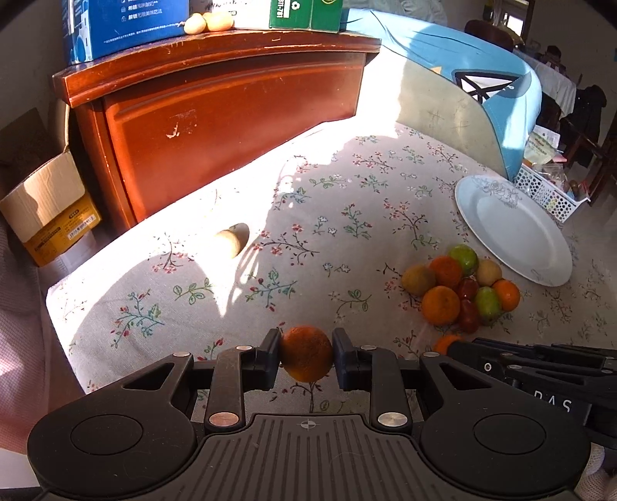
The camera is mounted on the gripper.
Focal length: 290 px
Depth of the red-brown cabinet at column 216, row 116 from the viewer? Approx. 277 millimetres
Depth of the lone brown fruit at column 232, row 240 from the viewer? Approx. 235 millimetres
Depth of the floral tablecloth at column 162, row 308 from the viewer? Approx. 204 millimetres
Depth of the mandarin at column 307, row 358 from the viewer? Approx. 129 millimetres
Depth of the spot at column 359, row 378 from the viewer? Approx. 96 millimetres
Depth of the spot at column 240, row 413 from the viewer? Approx. 63 millimetres
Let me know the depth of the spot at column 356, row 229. Approx. 288 millimetres
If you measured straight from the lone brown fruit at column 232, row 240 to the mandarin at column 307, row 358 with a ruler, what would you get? Approx. 139 millimetres
